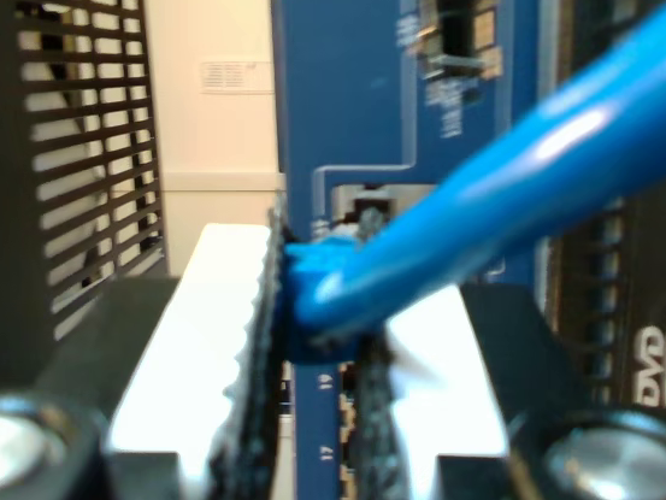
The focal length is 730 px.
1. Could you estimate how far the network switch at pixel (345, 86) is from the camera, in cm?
12.6 centimetres
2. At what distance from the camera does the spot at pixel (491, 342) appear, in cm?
8.4 centimetres
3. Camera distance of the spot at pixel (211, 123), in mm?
2747 millimetres
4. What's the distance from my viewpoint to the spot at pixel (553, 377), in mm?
78 millimetres
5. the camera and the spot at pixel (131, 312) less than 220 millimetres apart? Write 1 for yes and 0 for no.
1
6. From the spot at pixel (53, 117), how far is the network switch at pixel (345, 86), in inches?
12.0 inches
